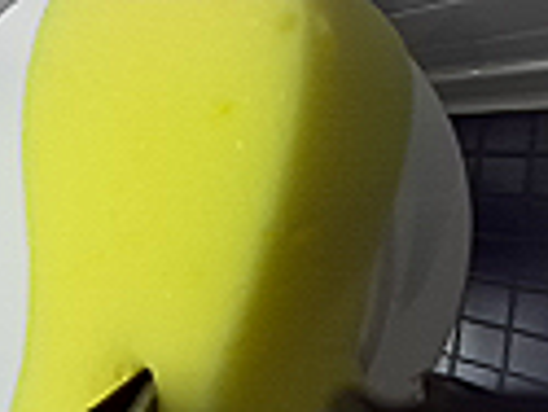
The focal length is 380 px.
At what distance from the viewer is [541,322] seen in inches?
18.53

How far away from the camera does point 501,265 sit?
49.5 centimetres

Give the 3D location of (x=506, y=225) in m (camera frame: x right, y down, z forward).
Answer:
(0.277, 0.024, 0.496)

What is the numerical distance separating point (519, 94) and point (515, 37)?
0.462 feet

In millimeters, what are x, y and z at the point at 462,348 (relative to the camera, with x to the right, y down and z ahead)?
(235, 180, 511)

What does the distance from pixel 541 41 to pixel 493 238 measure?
0.759ft

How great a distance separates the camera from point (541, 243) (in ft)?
1.56

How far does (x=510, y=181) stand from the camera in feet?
1.63

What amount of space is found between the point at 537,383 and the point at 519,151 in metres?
0.27

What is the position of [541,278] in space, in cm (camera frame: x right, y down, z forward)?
(30.2, 8.3, 47.4)

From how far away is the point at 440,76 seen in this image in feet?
1.49

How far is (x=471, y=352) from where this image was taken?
50.6 cm

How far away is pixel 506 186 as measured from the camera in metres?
0.50

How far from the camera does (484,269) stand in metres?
0.50

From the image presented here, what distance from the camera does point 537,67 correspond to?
40.9 cm

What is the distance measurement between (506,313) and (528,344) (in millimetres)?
38
